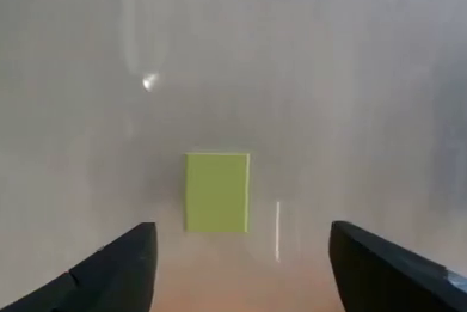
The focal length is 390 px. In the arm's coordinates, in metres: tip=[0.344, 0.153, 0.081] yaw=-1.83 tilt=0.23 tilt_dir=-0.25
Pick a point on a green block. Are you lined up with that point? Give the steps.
Green block: at (217, 191)
Going straight down, the gripper lands at: (240, 195)
Error right in the picture ≈ -0.010 m
Error up in the picture ≈ 0.002 m
Picture right, in the arm's axes = (cos(yaw), sin(yaw)) = (cos(-1.83), sin(-1.83)) = (-0.256, -0.967)
Picture up, in the arm's axes = (-sin(yaw), cos(yaw)) = (0.967, -0.256)
Move = error right × picture right + error up × picture up = -0.010 × (-0.256, -0.967) + 0.002 × (0.967, -0.256) = (0.004, 0.009) m
New position = tip + move = (0.344, 0.153) + (0.004, 0.009) = (0.348, 0.162) m
Length of the move = √(0.004² + 0.009²) = 0.010 m
Lined up (within 0.02 m)? 0.010 < 0.02, so yes
